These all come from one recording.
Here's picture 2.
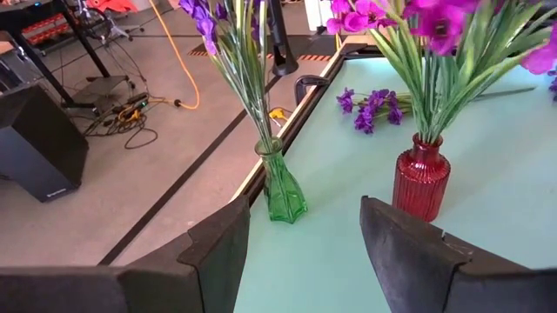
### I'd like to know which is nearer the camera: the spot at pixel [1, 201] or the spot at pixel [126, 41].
The spot at pixel [1, 201], I think.

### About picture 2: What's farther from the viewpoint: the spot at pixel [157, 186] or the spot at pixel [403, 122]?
The spot at pixel [157, 186] is deeper.

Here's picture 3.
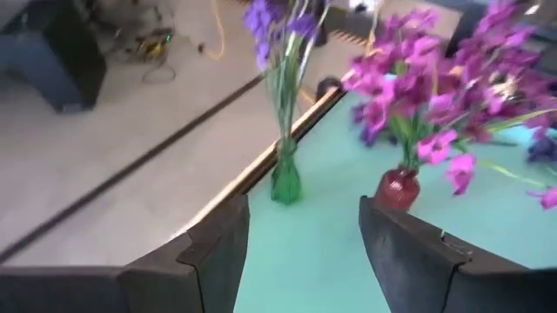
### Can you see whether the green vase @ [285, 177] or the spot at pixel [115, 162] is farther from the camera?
The spot at pixel [115, 162].

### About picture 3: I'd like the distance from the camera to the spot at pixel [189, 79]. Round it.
Depth: 2.2 m.

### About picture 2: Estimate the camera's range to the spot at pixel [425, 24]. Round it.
Looks like 0.2 m.

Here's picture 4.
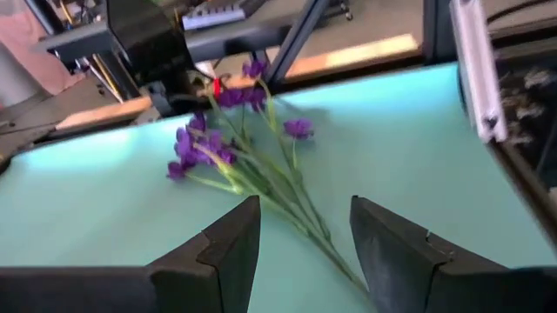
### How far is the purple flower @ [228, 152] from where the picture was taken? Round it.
Approximately 0.3 m.

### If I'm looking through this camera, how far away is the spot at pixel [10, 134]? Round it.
Its depth is about 3.5 m.

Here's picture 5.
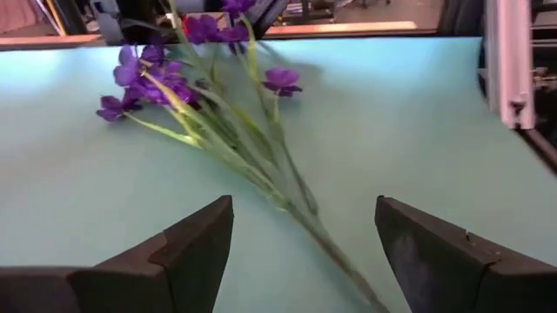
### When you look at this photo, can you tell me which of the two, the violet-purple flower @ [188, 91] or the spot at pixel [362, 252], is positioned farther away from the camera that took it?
The violet-purple flower @ [188, 91].

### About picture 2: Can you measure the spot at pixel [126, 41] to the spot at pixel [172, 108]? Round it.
Around 2.4 m, point to point.

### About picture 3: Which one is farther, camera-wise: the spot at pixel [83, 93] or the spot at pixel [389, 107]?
I think the spot at pixel [83, 93].

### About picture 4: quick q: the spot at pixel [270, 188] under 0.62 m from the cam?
yep

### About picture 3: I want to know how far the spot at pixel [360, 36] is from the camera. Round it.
2.6 m or so.

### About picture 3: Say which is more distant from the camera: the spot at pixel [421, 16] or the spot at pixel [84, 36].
That's the spot at pixel [84, 36].

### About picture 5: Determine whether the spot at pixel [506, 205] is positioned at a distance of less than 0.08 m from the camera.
nope

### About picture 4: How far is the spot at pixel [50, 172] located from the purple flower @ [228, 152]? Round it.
Just about 0.3 m.

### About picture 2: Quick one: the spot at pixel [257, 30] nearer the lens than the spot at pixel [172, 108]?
yep

